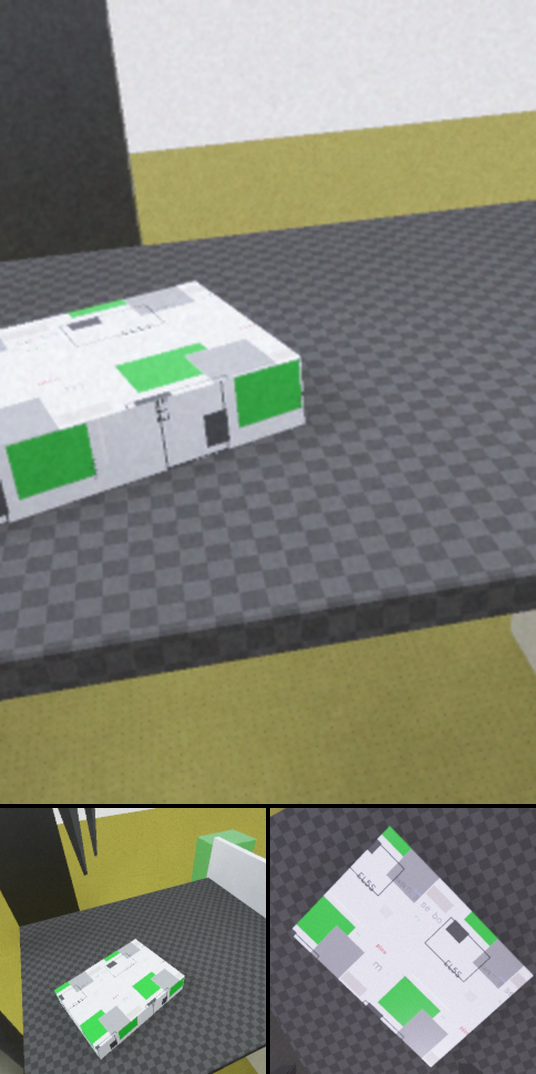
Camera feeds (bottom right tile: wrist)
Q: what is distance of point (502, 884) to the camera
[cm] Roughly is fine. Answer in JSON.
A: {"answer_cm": 46}
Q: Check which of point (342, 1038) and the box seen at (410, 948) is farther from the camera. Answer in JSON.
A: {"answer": "point (342, 1038)"}
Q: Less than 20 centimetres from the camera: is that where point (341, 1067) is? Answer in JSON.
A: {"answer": false}
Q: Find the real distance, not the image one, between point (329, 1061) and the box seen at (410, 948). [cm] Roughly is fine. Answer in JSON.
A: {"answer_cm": 23}
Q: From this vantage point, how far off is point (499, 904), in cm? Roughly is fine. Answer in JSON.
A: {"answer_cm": 47}
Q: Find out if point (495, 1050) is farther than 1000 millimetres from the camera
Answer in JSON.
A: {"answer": false}
